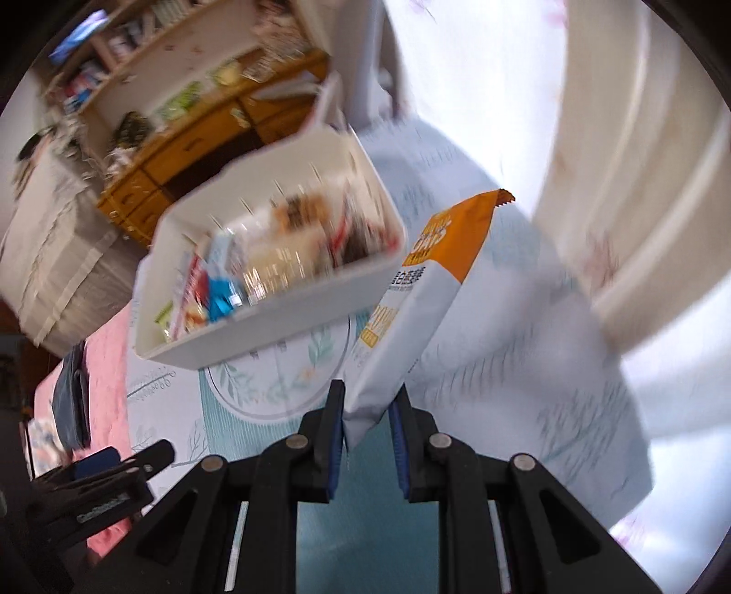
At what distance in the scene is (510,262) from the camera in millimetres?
257

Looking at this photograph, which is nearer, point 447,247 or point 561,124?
point 447,247

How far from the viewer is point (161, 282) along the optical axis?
0.294 m

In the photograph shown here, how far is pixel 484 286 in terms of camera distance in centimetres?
25.4

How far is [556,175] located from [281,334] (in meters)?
0.323

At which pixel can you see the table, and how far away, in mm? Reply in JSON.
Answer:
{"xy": [525, 347], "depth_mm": 222}

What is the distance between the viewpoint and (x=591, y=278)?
225 mm

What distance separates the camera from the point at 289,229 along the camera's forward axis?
0.286m

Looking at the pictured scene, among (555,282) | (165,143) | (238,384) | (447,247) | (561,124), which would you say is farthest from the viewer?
(165,143)

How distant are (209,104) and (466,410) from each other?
1.218 metres

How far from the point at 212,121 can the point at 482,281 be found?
42.61 inches

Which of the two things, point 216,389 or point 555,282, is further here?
point 216,389

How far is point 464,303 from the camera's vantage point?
253mm

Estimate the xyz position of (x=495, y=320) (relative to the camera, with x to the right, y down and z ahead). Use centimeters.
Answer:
(11.9, 0.5, 23.9)

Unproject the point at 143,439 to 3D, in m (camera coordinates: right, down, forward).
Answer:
(-0.321, 0.180, 0.275)

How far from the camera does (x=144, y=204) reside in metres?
0.878

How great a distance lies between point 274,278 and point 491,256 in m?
0.212

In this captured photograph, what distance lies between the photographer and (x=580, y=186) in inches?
7.24
